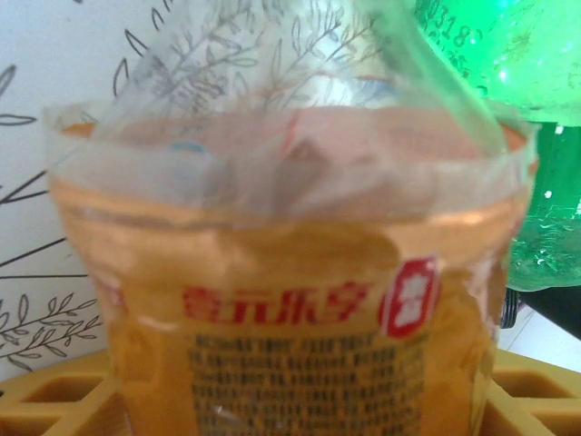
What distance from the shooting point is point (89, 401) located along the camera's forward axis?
0.06 metres

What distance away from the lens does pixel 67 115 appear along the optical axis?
0.05 meters

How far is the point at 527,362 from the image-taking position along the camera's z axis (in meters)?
0.07

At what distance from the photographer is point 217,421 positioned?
0.156 ft

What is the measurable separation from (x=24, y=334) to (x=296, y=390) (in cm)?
5.5

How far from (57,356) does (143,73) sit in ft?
0.20

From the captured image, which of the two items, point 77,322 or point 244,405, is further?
point 77,322

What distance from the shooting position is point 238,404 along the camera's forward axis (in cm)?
4.6

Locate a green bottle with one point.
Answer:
(536, 82)

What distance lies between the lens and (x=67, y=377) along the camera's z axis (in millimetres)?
71

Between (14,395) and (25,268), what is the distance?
0.077 feet

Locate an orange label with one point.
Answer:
(300, 309)

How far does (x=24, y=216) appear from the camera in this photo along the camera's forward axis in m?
0.06

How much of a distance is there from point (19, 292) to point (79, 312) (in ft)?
0.04

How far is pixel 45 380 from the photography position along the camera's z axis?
0.07m

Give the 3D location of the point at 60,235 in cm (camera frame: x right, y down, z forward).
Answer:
(-3.9, 0.3, 6.1)

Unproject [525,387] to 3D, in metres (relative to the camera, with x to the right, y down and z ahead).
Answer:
(0.047, 0.033, 0.069)
